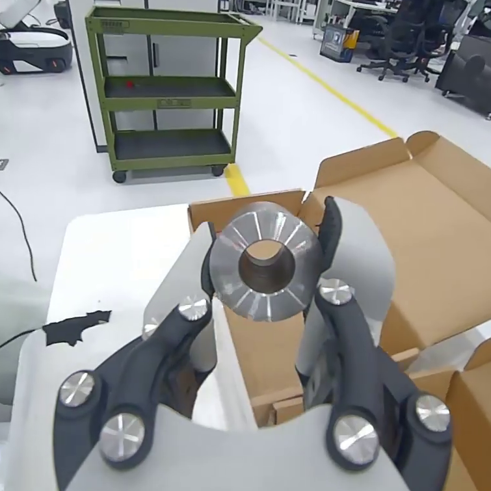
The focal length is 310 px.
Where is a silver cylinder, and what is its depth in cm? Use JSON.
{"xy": [279, 293], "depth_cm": 10.8}
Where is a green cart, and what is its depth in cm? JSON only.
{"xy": [131, 150], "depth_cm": 157.4}
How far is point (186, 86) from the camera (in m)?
1.481
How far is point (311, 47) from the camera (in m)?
3.890
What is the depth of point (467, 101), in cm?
283.7
